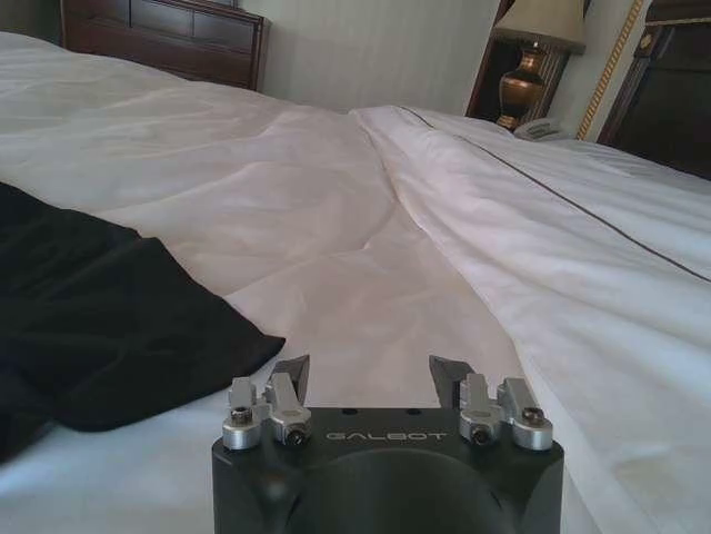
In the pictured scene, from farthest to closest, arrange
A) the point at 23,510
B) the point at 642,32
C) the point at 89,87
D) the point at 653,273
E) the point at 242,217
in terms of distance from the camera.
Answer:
the point at 642,32
the point at 89,87
the point at 242,217
the point at 653,273
the point at 23,510

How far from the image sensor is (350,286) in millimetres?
358

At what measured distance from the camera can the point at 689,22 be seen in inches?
55.14

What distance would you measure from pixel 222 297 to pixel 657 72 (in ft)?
5.952

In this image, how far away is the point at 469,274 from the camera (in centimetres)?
39.8

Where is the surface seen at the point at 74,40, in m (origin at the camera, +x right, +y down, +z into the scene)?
(-1.606, -1.341, 2.511)

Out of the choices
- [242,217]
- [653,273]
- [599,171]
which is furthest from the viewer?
[599,171]

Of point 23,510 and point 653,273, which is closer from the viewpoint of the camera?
point 23,510

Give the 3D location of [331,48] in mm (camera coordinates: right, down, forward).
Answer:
(-133, -1568, 3054)

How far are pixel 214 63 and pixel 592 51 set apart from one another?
2047 millimetres

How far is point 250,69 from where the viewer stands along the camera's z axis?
2.655 metres

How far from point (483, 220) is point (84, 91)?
758 millimetres

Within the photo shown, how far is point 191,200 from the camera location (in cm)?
46.3

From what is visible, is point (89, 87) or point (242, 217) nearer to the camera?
point (242, 217)

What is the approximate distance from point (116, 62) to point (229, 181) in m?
0.963

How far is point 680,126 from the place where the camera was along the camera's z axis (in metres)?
1.389

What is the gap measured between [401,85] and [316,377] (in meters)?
3.285

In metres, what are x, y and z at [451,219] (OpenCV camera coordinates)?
(0.128, -0.064, 0.552)

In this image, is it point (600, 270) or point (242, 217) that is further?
point (242, 217)

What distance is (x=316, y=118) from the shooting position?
103.0cm

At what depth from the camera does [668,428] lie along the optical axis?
0.714ft

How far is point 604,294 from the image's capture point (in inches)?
12.91

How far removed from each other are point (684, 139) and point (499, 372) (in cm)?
151.4
